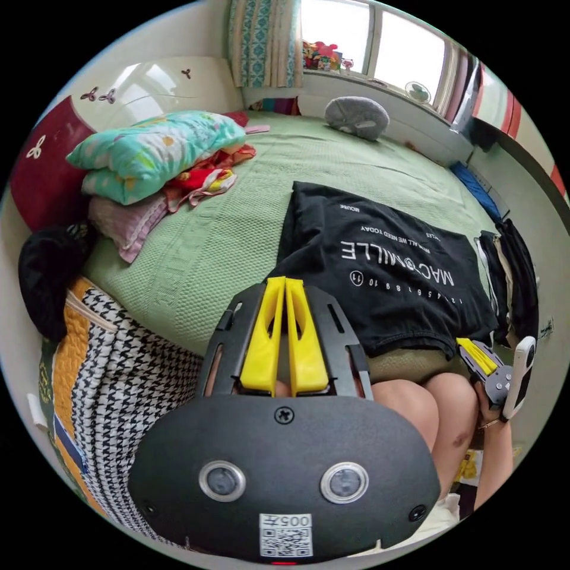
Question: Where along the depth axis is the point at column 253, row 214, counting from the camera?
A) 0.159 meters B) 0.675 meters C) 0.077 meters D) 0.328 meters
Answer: D

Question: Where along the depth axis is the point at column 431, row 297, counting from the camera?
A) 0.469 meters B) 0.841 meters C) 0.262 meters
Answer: C

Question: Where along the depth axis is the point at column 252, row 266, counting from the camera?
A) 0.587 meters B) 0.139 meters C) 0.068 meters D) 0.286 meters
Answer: D

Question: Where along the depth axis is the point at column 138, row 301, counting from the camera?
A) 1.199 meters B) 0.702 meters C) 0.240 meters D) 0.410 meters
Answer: C

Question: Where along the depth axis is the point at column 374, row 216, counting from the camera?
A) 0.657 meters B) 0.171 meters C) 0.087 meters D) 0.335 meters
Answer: D

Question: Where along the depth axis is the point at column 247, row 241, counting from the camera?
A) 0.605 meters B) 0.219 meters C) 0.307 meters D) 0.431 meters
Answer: C

